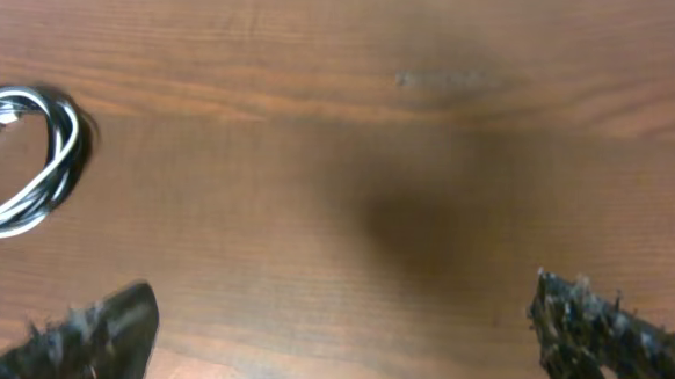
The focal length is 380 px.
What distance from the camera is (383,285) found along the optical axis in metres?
0.252

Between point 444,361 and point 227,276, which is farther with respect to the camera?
point 227,276

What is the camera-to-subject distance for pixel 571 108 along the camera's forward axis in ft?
0.956

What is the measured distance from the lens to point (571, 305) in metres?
0.082

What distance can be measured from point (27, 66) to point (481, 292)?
0.413 m

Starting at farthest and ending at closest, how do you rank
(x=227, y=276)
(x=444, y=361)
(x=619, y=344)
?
(x=227, y=276)
(x=444, y=361)
(x=619, y=344)

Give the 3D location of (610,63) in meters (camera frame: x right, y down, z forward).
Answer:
(0.224, -0.104, 0.304)

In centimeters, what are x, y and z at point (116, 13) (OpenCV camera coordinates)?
(-20.3, -16.2, 33.9)

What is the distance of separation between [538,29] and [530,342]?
252 millimetres

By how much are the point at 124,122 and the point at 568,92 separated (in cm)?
35.7

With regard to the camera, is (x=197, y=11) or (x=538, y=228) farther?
(x=197, y=11)

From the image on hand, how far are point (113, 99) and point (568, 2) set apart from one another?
0.401 meters

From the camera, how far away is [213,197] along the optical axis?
0.909ft

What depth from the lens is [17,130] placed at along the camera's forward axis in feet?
0.989

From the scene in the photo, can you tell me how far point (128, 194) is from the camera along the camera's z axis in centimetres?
28.0

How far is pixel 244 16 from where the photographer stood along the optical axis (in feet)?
1.089

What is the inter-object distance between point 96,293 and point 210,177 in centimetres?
10.9

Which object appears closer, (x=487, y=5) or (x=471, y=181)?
(x=471, y=181)

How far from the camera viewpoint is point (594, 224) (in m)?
0.261

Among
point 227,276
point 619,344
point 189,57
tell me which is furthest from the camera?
point 189,57

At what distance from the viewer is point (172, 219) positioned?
0.272m

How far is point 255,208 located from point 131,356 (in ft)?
0.623

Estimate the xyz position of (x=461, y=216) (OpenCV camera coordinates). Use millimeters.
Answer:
(87, 19, 266)
